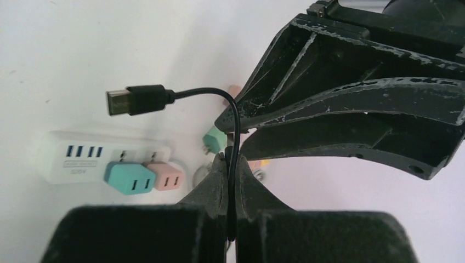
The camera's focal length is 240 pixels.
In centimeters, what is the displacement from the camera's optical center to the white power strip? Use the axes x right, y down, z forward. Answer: -17.1, 2.7, 25.1
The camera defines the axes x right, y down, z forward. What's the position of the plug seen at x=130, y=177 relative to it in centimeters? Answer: -11.7, 5.2, 26.4
